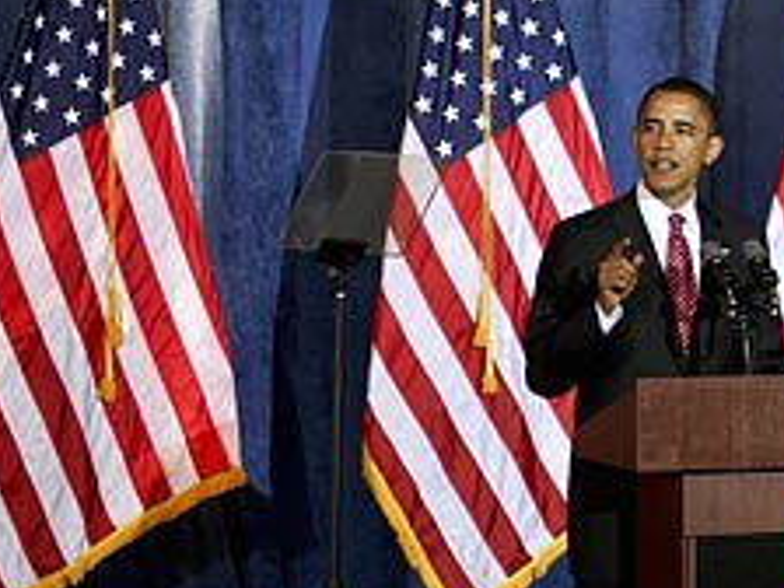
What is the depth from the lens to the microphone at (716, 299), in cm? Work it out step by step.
Edges: (723, 245), (711, 372)
Physical span parallel to the image plane ≈ 27.6 cm
Span in the image = √((723 − 711)² + (372 − 245)²) = 128 px
Focal length ≈ 5120 px
Distance from the camera = focal length × physical span ÷ span in the image = 5120 × 27.6 ÷ 128 = 1104.0 cm
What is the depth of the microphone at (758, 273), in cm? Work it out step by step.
Edges: (757, 239), (765, 315)
Physical span parallel to the image plane ≈ 15.6 cm
Span in the image = √((765 − 757)² + (315 − 239)²) = 76 px
Distance from the camera = focal length × physical span ÷ span in the image = 5120 × 15.6 ÷ 76 = 1050.9 cm
